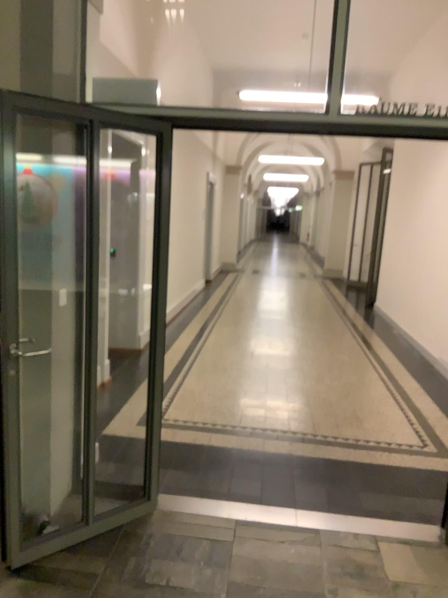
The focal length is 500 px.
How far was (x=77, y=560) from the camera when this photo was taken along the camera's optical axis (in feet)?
7.84

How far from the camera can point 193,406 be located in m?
4.28

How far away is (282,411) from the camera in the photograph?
430 centimetres

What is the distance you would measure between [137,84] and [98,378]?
5.33 feet

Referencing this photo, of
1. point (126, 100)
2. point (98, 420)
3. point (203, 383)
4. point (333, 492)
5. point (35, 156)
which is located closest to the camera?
point (35, 156)

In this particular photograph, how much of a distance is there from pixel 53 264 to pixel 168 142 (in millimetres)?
829

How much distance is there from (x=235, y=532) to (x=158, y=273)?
143cm

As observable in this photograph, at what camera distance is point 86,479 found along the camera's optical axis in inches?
98.9

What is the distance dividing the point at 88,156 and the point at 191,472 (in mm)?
2049

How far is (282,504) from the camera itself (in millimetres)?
2922

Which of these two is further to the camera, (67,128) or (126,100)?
(126,100)

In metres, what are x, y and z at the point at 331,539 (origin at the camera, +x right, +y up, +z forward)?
(0.57, -1.30, 2.63)

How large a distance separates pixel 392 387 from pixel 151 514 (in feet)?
9.74

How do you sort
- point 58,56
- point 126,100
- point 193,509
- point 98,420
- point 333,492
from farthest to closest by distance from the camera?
point 98,420
point 333,492
point 193,509
point 126,100
point 58,56

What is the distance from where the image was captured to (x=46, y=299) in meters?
2.50

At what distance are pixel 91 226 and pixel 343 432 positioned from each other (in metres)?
2.66

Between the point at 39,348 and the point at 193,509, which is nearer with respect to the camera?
the point at 39,348

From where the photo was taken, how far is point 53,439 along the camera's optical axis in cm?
267

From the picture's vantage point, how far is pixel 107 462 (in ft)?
10.5

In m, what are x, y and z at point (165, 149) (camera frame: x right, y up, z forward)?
(-0.28, 0.71, 2.48)

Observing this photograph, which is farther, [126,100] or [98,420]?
[98,420]

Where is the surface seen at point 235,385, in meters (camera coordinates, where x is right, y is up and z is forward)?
(0.12, -0.89, 4.78)

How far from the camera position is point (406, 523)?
9.18 feet
